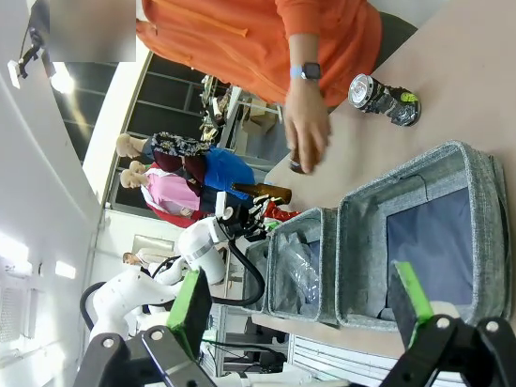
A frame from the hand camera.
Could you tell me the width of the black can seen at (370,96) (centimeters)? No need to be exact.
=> 5
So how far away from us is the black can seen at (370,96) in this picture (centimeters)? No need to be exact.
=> 52
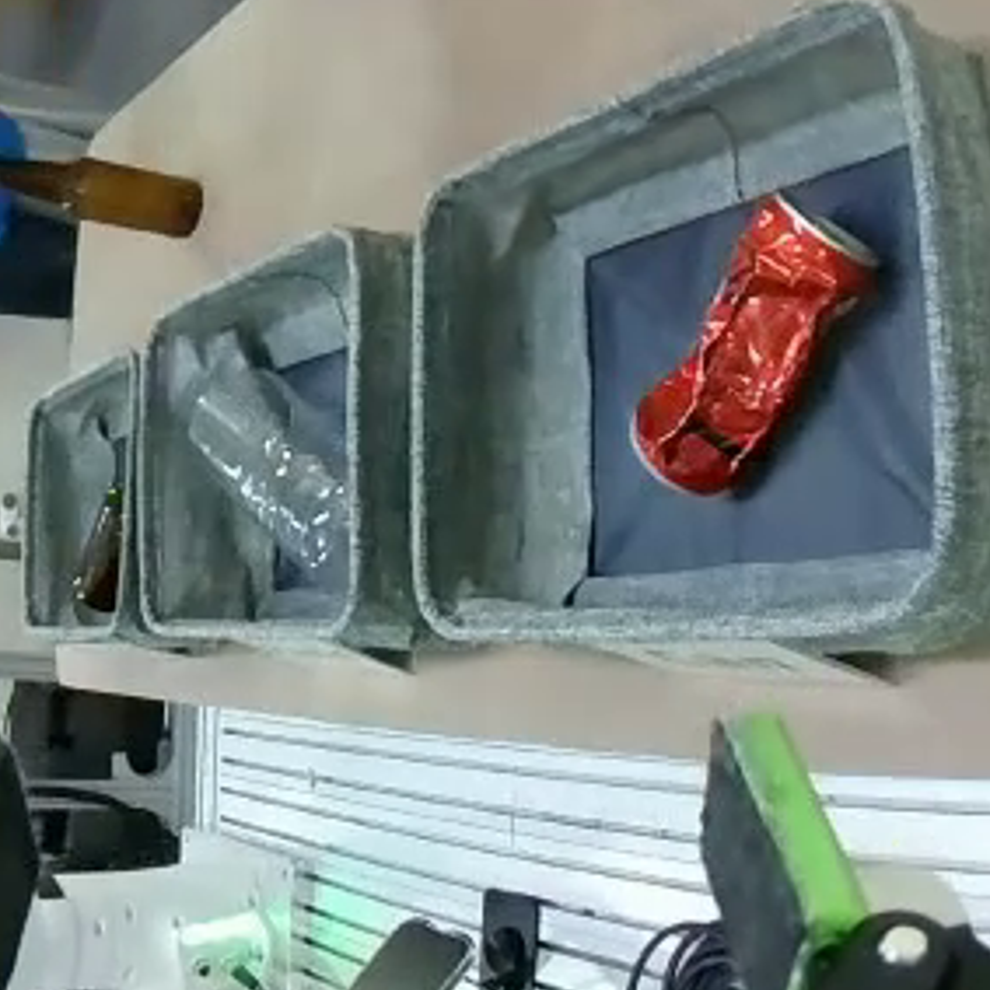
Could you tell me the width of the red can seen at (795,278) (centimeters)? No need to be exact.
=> 5
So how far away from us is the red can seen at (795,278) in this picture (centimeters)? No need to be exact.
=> 47
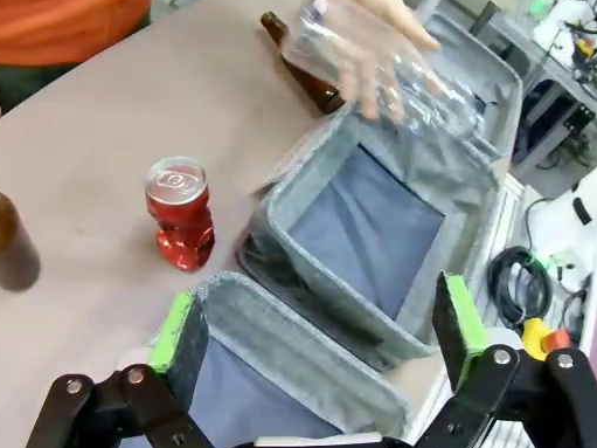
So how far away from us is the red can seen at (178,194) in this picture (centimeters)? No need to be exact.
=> 33
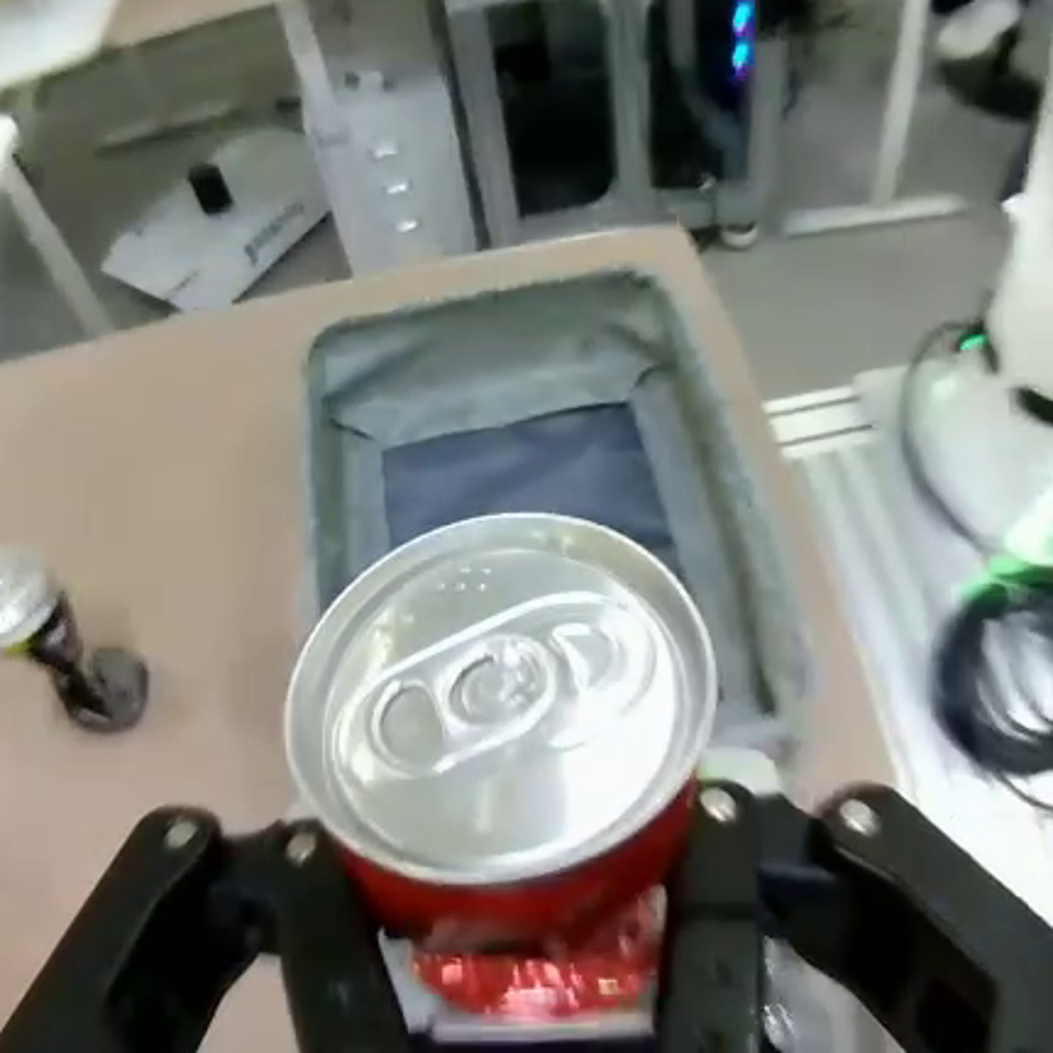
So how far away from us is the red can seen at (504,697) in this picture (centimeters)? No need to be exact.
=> 10
